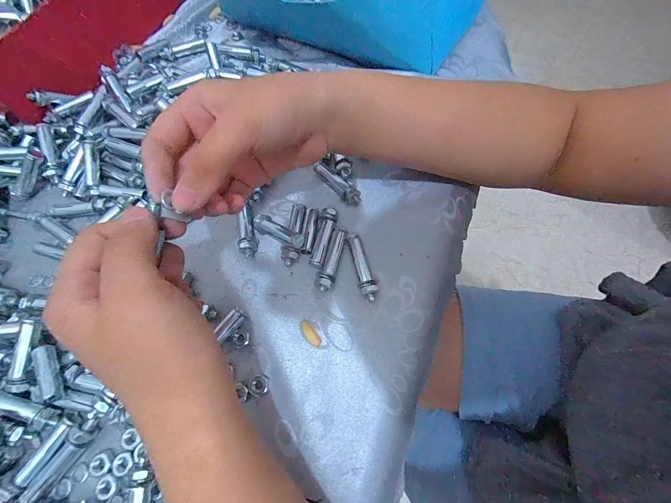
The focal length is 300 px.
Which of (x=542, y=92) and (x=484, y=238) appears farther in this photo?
(x=484, y=238)

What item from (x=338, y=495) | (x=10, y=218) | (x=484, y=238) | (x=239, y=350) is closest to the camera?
(x=338, y=495)

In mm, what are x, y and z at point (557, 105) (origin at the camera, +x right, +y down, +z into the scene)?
(175, -115, 234)

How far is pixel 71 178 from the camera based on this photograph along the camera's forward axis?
0.277 m

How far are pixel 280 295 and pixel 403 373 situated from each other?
0.107m

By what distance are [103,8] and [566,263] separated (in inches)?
50.00

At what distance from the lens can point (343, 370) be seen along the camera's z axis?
0.210 meters

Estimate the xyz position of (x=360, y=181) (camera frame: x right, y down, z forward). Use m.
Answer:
(0.022, -0.063, 0.270)

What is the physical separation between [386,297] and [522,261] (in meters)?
1.009

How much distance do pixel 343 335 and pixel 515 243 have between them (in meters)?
1.045

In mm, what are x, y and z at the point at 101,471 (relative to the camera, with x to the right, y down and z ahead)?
(-151, 142, 191)

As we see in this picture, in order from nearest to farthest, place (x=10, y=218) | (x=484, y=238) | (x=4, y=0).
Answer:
(x=10, y=218), (x=4, y=0), (x=484, y=238)

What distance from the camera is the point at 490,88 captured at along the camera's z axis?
0.758 feet

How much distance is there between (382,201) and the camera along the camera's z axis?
261mm

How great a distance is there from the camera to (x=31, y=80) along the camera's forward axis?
0.307m

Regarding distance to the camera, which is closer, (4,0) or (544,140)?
(544,140)

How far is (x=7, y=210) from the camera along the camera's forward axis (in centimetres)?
27.6

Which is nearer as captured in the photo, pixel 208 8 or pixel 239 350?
pixel 239 350

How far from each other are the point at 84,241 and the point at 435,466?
1.341 ft

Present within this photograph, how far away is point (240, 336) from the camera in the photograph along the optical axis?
0.222 meters

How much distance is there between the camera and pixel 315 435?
0.195 meters

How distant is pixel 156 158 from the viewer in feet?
0.538

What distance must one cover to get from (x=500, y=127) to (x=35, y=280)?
39.9 centimetres
